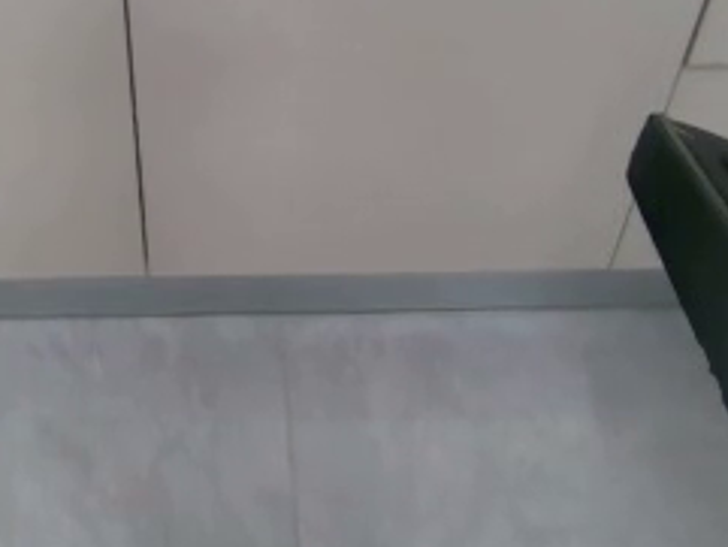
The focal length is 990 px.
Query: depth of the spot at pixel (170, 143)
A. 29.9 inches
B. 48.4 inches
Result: A.
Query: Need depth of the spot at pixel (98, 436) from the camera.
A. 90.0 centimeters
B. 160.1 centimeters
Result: A.
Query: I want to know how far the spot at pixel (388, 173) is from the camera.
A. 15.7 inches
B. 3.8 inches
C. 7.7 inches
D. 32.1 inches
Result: D.
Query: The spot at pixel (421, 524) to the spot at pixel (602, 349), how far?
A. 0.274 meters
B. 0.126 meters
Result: A.
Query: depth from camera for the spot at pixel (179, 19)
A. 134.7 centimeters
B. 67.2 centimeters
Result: B.
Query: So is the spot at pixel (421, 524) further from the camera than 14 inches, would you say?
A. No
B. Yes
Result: B.
